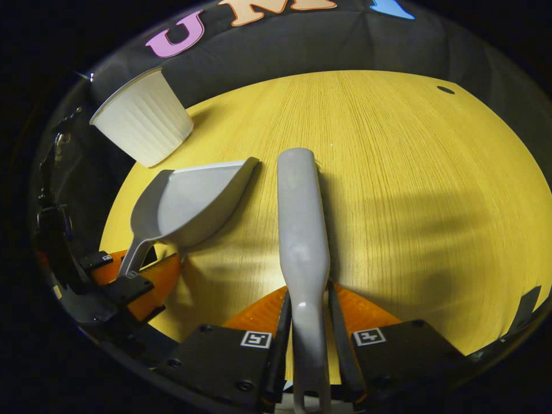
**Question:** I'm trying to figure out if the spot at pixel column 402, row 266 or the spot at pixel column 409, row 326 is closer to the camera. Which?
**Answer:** the spot at pixel column 409, row 326

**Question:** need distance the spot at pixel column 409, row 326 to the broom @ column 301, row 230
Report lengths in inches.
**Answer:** 3.7 inches

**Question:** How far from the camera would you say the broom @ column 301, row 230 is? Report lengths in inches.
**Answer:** 4.8 inches

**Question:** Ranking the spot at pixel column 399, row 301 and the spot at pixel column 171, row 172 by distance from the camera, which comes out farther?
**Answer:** the spot at pixel column 171, row 172

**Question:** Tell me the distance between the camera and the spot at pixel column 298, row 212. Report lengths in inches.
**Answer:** 5.1 inches

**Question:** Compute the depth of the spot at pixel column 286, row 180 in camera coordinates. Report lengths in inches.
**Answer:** 5.8 inches

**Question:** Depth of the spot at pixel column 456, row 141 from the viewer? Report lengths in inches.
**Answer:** 6.3 inches

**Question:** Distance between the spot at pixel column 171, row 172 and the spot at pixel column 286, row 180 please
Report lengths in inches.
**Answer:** 11.1 inches

